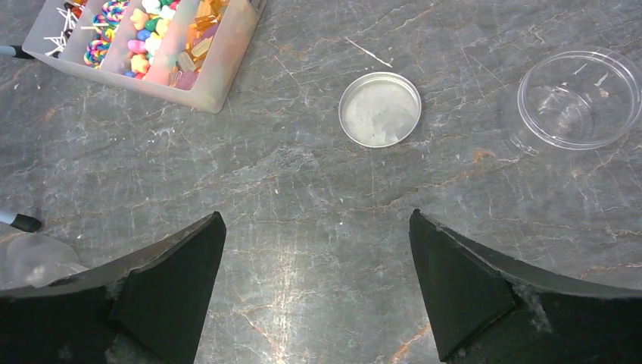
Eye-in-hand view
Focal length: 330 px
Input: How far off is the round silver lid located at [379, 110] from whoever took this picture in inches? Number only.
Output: 13.8
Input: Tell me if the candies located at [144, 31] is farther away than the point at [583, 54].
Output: Yes.
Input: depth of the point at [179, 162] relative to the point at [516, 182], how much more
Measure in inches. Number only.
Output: 3.7
